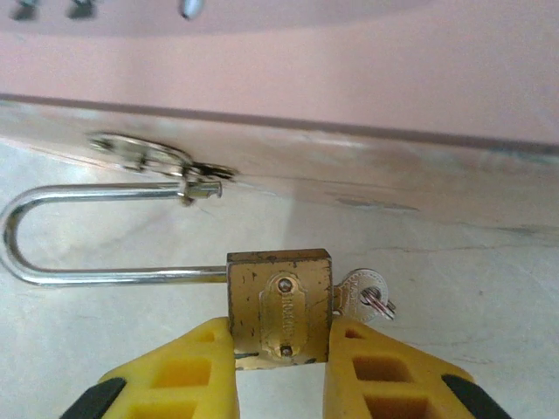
1. Is it more than 10in from the camera to the point at <208, 314>? Answer in JSON.
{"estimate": false}
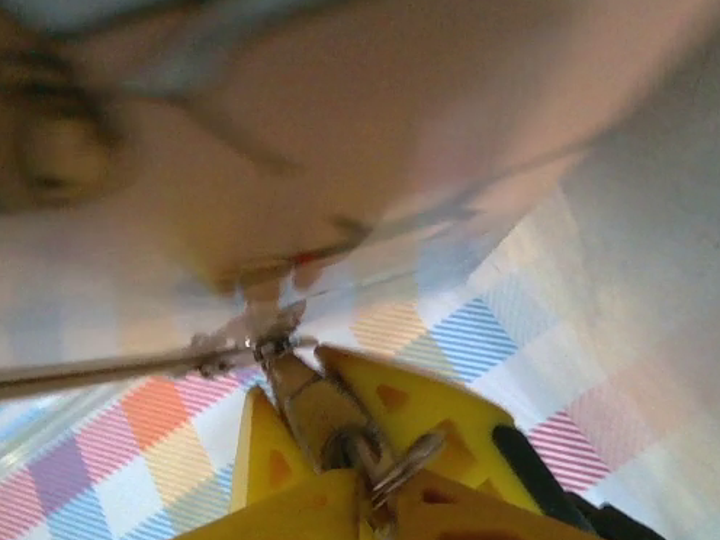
2. Is it more than 5in from the camera to the point at <719, 450>? Answer in JSON.
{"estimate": true}
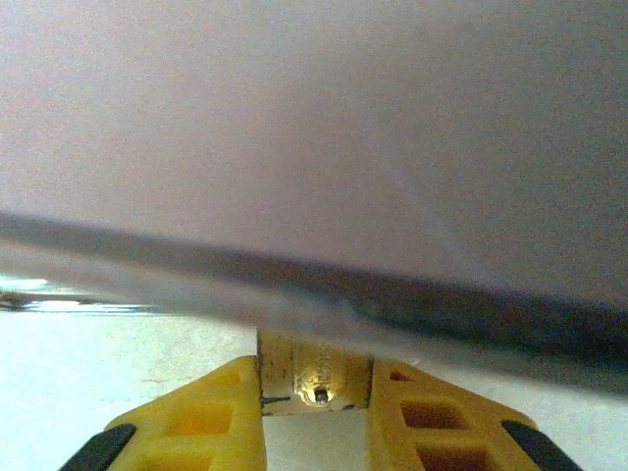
3. Is it more than 10in from the camera to the point at <45, 247>? Answer in JSON.
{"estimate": false}
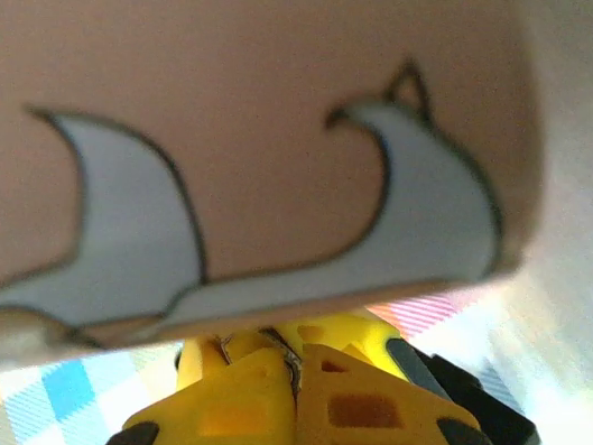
4. Is it more than 3in from the camera to the point at <389, 331>? Answer in JSON.
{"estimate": true}
